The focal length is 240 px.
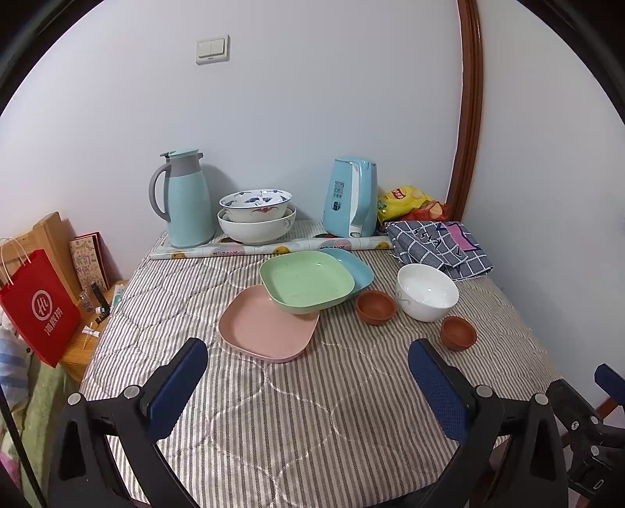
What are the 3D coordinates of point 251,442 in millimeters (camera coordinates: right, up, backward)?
(-67, -200, -225)

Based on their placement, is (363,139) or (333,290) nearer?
(333,290)

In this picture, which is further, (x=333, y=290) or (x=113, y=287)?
(x=113, y=287)

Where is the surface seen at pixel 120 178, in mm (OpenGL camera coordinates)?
(-581, 288, -529)

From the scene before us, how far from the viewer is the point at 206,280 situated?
462 mm

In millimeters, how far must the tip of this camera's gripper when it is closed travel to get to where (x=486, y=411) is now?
99

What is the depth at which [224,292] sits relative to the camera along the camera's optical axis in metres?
0.440

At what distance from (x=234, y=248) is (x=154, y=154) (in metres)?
0.392

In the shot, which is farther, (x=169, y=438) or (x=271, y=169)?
(x=271, y=169)

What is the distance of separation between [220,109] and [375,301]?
607 millimetres

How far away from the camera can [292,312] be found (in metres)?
0.342

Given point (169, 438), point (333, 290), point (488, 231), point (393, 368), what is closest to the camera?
point (169, 438)

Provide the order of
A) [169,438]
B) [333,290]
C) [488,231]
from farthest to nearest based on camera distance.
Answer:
[488,231], [333,290], [169,438]

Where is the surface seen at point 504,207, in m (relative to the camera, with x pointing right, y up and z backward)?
(0.599, 0.197, -0.534)

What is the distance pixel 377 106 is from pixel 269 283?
0.587 metres

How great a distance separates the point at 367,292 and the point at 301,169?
16.40 inches

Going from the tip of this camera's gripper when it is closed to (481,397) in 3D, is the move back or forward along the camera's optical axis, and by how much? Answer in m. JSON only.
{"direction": "back", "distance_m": 0.071}

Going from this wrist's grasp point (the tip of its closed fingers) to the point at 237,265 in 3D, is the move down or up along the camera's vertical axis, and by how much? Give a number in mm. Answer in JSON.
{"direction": "up", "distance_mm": 48}

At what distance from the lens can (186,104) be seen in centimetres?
47.2

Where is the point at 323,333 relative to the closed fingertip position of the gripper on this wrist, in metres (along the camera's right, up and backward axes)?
(0.023, -0.063, -0.240)

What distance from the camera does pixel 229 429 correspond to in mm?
235

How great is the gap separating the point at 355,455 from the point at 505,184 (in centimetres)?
78.1

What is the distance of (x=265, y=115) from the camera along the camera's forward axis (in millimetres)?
537

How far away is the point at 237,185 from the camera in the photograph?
0.633 meters

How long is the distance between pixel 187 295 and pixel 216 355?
0.161 meters

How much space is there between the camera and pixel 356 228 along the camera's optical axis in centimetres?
58.1

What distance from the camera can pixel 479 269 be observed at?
50.3cm
